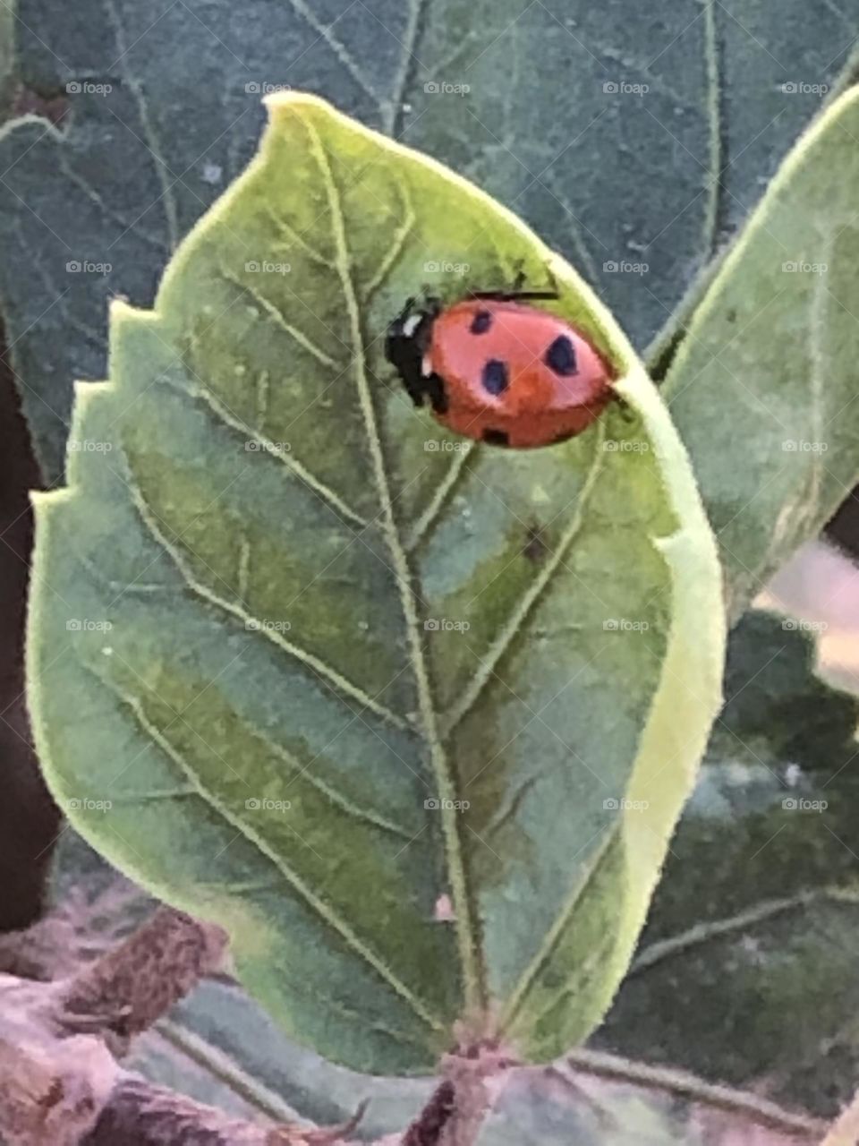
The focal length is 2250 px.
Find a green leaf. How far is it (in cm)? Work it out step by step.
Pixel: (365, 631)
Edge pixels: (276, 102), (475, 1030)
Size in pixels = √((475 - 276)² + (1030 - 102)²) = 949 px
Actual size ≈ 2.8 cm
Distance from the camera = focal length · actual size / size in pixels = 2250 · 2.8 / 949 = 6.6 cm
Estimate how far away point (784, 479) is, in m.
0.07
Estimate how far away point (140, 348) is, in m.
0.07
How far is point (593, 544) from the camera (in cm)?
6.4
